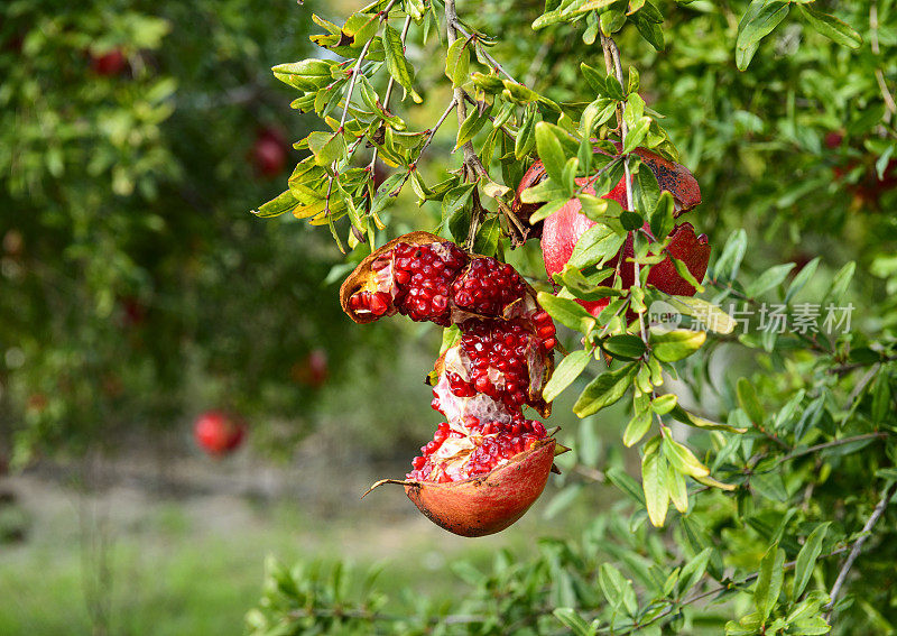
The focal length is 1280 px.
From one end to the other, the green leaf at [655, 482] is roughly 4.0 cm.
The real width of the green leaf at [655, 482] is roughly 1.1 cm.
Side to side, the width of the split pomegranate fruit at [468, 378] is about 11.0 cm.
The distance from the split pomegranate fruit at [468, 378] to the green leaf at [655, 482] is 11.5 cm.
